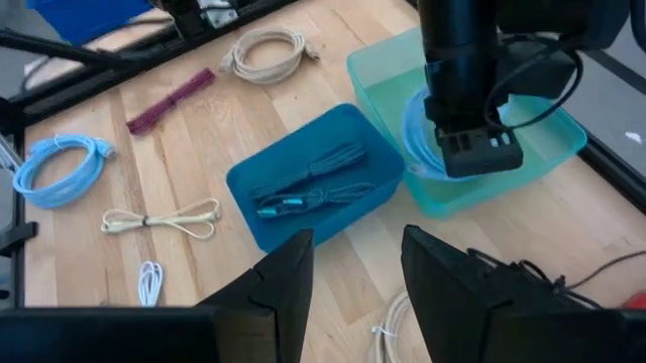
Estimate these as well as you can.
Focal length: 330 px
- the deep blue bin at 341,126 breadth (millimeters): 132
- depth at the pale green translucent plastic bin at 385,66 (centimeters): 49.6
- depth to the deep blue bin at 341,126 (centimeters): 44.1
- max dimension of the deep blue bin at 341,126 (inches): 8.0
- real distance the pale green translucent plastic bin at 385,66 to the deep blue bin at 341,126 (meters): 0.136
